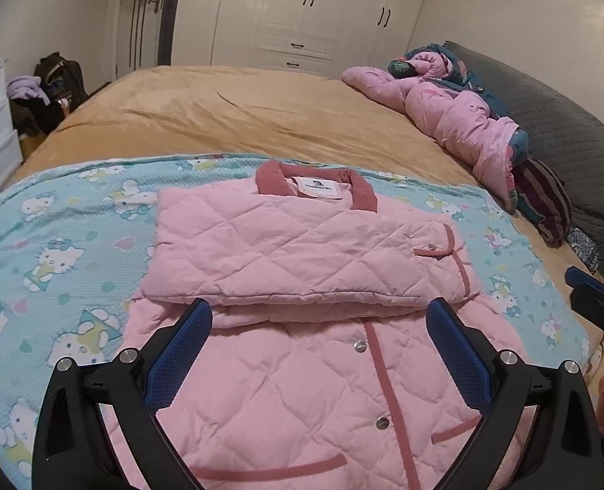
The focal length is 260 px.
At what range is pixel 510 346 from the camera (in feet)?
0.957

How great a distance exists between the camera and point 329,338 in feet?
0.968

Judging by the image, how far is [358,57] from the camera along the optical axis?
217.9 centimetres

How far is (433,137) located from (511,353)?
121.9cm

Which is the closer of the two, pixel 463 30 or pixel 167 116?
pixel 167 116

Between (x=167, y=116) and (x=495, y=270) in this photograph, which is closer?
(x=495, y=270)

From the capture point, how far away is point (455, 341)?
0.257ft

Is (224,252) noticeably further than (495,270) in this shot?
No

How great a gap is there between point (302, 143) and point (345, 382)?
590 mm

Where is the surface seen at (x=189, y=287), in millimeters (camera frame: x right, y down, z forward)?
(-119, 45, 257)

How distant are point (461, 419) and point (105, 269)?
50.8cm

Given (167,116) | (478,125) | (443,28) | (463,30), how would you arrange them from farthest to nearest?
(443,28)
(463,30)
(478,125)
(167,116)

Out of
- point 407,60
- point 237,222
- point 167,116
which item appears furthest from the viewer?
point 407,60

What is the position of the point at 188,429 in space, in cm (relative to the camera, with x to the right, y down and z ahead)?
(-10.6, 17.1, 18.2)

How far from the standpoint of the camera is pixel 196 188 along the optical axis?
41.6cm

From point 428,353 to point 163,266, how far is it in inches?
13.27

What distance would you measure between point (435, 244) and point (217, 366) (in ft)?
1.135

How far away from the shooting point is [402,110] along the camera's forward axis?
121.9cm

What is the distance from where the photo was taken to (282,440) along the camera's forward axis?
19.5 cm

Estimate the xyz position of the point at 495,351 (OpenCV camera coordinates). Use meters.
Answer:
(0.064, 0.037, 0.065)

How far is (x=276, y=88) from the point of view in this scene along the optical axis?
3.499 feet

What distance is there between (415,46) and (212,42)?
81.55 inches

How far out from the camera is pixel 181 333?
0.087 meters
